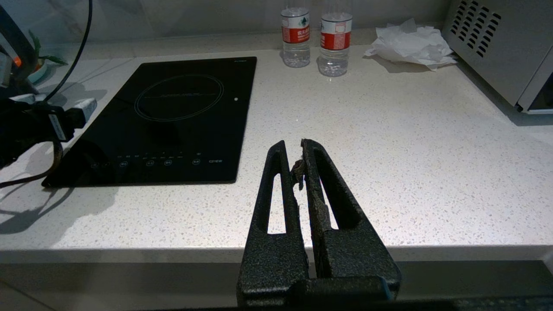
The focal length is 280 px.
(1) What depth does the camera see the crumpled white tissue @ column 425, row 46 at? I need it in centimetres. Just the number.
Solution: 62.1
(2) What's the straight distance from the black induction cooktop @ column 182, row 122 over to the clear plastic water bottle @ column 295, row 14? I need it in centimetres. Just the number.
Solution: 32.8
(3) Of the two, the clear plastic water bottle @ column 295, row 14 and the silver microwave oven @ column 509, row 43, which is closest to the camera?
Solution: silver microwave oven
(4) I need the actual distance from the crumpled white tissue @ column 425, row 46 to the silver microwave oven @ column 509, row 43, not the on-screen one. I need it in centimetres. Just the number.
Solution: 17.0
